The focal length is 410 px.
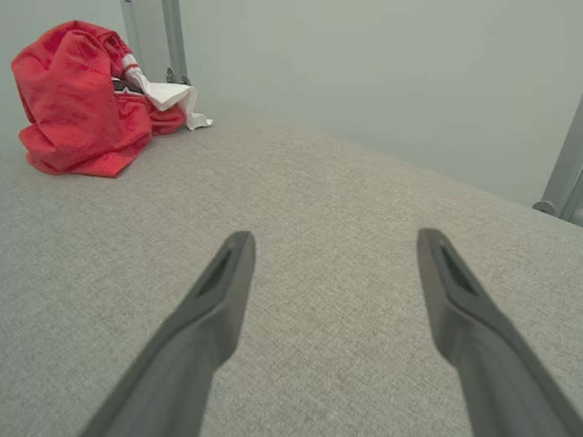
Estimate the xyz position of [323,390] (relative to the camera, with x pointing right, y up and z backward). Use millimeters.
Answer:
(17, -90, -212)

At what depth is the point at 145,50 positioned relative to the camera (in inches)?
43.01

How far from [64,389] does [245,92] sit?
0.918 m

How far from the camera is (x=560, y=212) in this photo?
0.639 m

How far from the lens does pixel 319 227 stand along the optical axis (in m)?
0.328

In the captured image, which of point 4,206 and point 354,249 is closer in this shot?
point 354,249

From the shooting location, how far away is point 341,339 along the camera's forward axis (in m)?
0.237

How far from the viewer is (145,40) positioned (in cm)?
107.7

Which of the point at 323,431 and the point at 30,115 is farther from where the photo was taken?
the point at 30,115

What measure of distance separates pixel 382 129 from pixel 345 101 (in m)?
0.102

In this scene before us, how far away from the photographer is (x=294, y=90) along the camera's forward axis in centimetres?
92.4

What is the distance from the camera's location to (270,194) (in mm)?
371

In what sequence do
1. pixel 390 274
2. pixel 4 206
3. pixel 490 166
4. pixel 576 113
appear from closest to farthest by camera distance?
pixel 390 274
pixel 4 206
pixel 576 113
pixel 490 166

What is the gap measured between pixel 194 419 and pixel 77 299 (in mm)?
240

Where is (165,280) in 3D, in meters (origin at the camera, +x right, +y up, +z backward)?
(-0.085, -0.042, -0.283)

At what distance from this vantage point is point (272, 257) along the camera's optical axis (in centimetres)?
29.7

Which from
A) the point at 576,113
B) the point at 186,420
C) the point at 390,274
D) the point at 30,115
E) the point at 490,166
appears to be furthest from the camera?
the point at 490,166

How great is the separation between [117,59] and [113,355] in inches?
12.95

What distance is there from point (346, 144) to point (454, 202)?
172 mm

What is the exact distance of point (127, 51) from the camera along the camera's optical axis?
0.447 meters

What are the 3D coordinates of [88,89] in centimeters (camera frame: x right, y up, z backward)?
(-18.8, 11.9, -38.1)

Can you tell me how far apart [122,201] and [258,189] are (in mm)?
118

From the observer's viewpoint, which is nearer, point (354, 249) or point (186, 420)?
point (186, 420)
